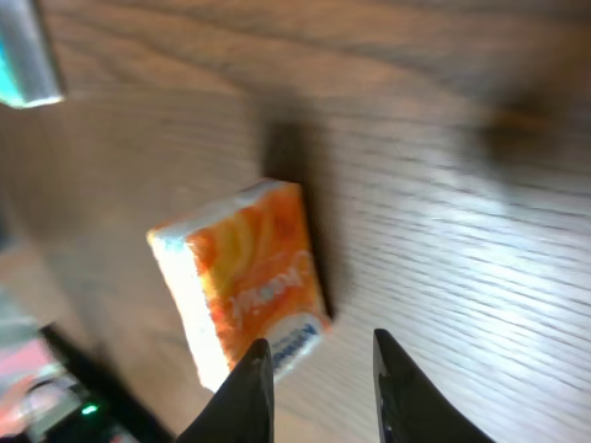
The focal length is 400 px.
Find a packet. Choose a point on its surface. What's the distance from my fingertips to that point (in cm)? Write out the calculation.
Where the fingertips would meet: pixel (308, 366), depth ≈ 9.5 cm
Packet: pixel (232, 252), depth ≈ 13.1 cm
Forward = object depth - fingertip depth = 13.1 - 9.5 = 3.6 cm
Right of the fingertips ≈ -2.5 cm
Down from the fingertips ≈ -2.4 cm
Straight-line distance = sqrt(forward^2 + right^2 + down^2) = sqrt(3.6^2 + (-2.5)^2 + (-2.4)^2) = 5.0 cm
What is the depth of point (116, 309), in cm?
36.8
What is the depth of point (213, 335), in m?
0.130
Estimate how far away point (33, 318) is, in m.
0.666
